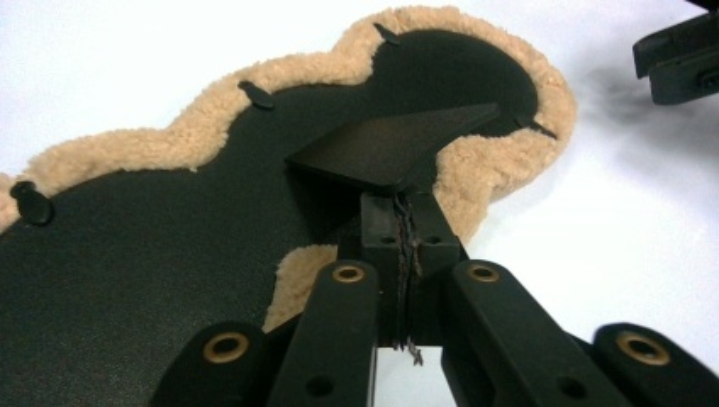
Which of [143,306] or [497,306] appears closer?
[497,306]

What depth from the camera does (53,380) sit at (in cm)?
9.9

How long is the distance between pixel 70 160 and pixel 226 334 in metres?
0.117

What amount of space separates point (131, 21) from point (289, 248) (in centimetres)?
21.0

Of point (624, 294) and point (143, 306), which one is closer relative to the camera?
point (143, 306)

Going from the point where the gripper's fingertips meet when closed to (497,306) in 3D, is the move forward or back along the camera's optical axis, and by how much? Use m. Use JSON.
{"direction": "back", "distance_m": 0.050}

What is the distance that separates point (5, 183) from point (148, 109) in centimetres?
8.0

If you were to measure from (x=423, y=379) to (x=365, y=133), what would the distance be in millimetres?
93

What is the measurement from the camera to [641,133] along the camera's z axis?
0.233 m

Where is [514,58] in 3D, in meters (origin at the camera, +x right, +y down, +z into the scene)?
(0.089, -0.083, 0.209)

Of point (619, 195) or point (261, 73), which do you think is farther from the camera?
point (619, 195)

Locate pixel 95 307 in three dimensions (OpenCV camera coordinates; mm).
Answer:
(-80, 31, 110)

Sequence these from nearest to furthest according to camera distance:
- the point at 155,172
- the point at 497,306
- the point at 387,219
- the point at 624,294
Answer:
the point at 497,306, the point at 387,219, the point at 155,172, the point at 624,294

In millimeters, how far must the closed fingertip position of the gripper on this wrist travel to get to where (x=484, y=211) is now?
56

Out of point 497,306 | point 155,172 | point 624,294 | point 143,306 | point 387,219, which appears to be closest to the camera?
point 497,306

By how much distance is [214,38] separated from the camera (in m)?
0.235

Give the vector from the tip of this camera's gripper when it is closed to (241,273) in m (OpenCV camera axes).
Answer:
(-0.049, 0.016, 0.008)

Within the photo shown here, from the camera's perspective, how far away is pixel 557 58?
0.271m

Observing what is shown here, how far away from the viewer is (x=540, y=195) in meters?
0.192

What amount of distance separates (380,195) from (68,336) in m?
0.098

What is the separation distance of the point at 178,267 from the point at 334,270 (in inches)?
2.91

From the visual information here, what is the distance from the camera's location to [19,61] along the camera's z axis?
0.202 meters

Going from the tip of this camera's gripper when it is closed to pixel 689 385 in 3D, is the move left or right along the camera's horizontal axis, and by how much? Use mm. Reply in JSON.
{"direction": "right", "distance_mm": 36}

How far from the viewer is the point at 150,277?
117mm

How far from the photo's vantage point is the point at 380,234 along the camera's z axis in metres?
0.081

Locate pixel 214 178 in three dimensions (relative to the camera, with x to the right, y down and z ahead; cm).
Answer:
(-5.6, -1.0, 14.2)

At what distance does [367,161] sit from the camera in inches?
4.18
